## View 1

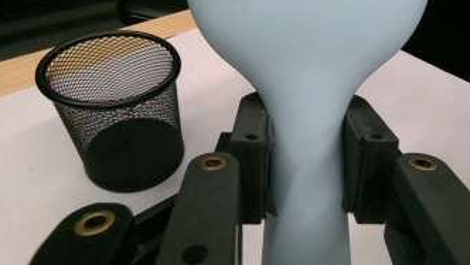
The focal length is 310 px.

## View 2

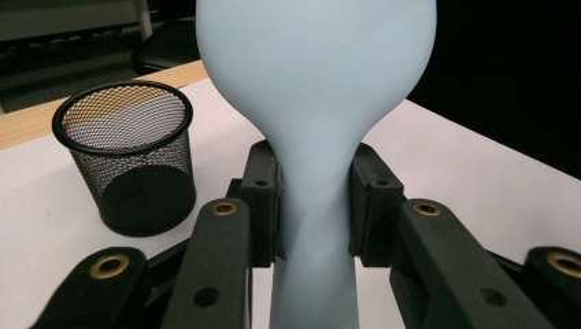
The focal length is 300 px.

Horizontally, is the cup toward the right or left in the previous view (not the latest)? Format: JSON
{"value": "left"}
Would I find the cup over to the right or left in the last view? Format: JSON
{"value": "left"}
